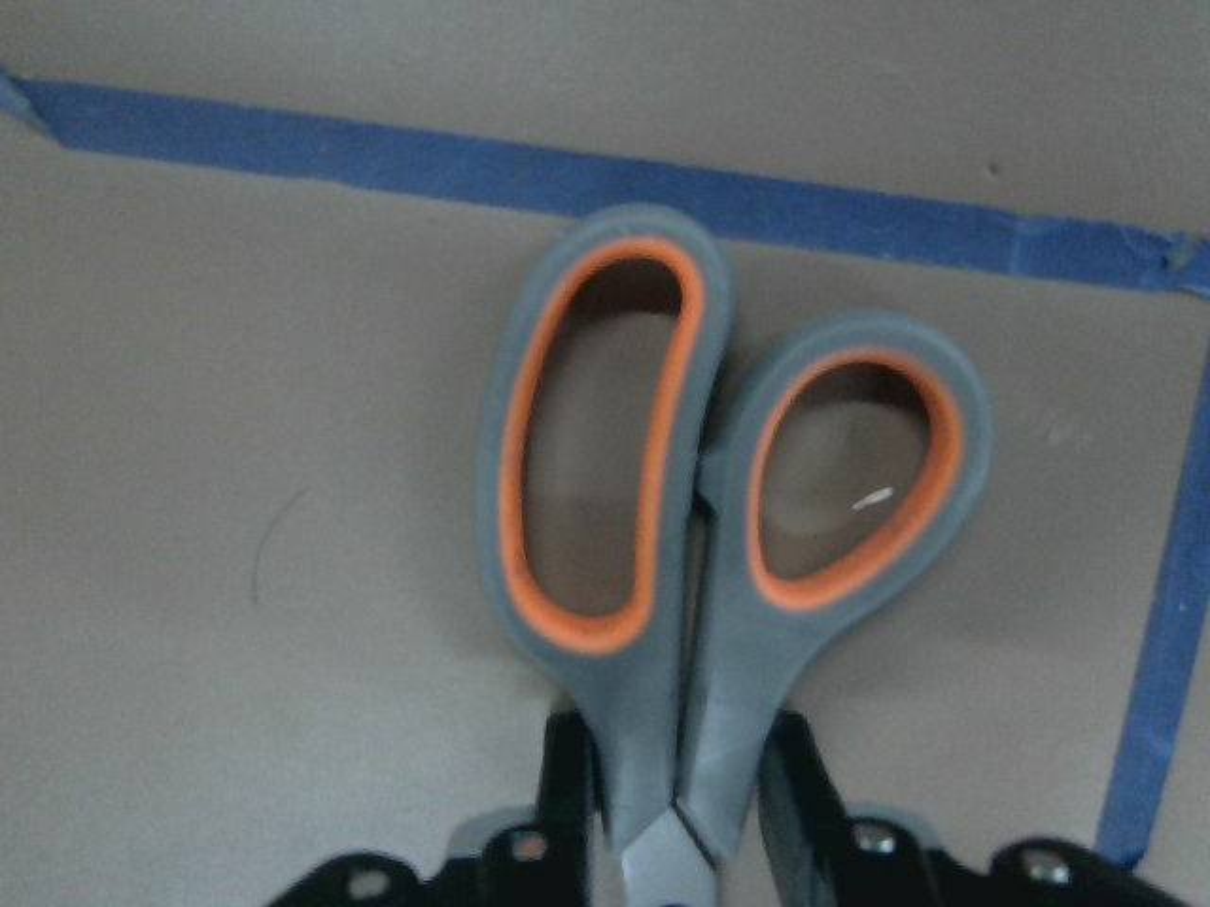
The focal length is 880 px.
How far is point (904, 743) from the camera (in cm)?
15.3
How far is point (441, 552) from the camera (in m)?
0.15
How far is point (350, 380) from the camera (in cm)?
14.2
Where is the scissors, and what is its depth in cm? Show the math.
Location: (677, 741)
Edge pixels: (483, 423), (824, 645)
Size in pixels = sqrt((824 - 483)^2 + (645 - 423)^2) = 407 px
Actual size: about 6.5 cm
Distance from the camera = focal length * actual size / size in pixels = 880 * 6.5 / 407 = 14.1 cm
